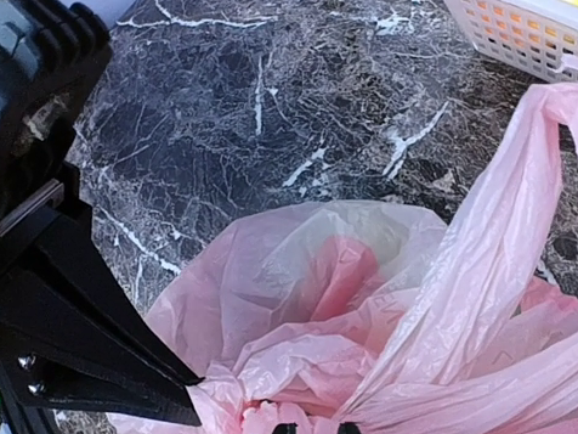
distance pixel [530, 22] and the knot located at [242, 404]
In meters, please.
Straight line: 0.219 m.
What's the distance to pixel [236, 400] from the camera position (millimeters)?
118 mm, roughly.
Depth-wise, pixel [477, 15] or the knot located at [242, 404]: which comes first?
The knot located at [242, 404].
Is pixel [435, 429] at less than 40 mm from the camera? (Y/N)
N
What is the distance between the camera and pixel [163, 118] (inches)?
Roughly 15.0 in from the viewpoint.
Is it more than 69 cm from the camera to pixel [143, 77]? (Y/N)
N
